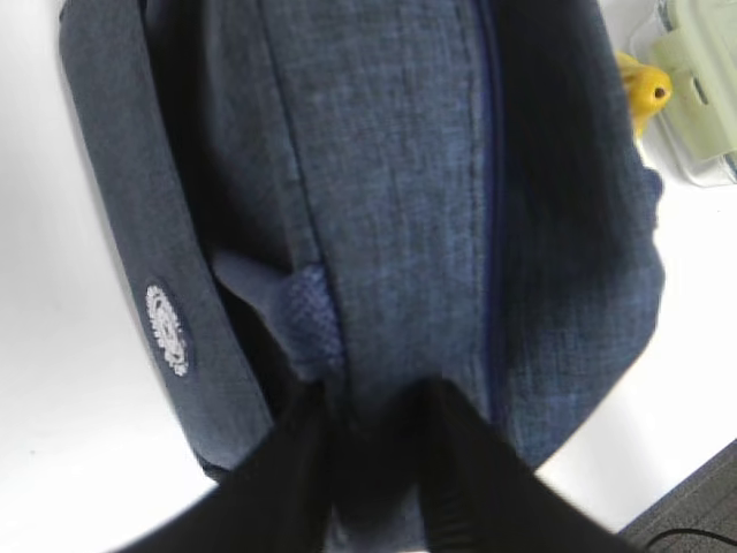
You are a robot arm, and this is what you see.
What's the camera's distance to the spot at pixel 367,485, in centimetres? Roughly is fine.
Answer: Looks like 11 centimetres.
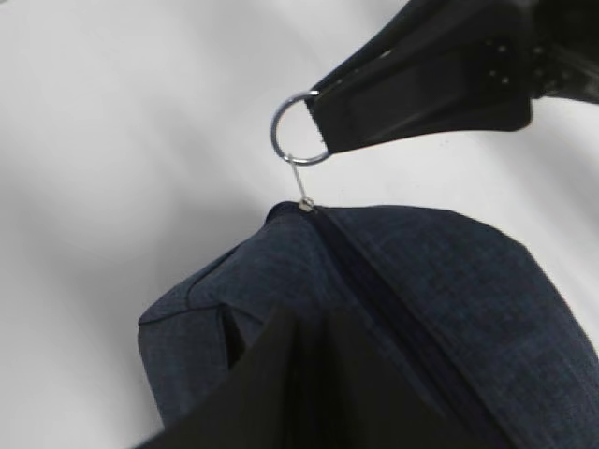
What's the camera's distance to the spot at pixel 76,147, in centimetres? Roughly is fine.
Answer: Looks like 31 centimetres.
